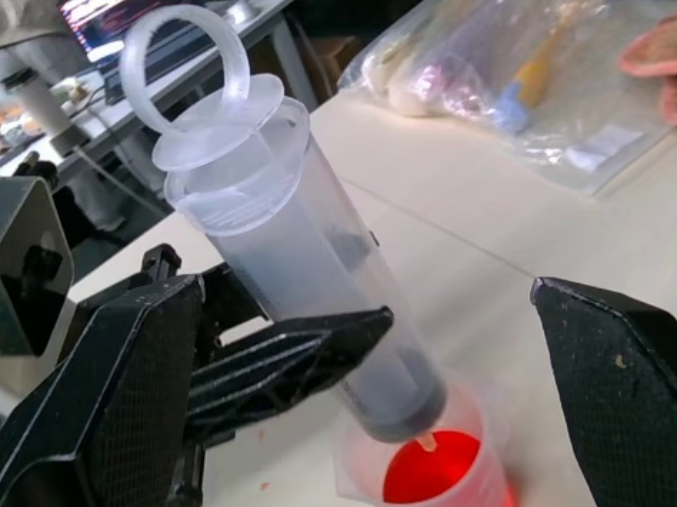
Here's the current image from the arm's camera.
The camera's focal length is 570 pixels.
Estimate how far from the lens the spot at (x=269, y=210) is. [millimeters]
144 mm
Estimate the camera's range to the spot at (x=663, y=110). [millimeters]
471 mm
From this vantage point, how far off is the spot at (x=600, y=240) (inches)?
16.4 in
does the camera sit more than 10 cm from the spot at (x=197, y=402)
Yep
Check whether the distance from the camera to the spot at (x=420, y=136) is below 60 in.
Yep
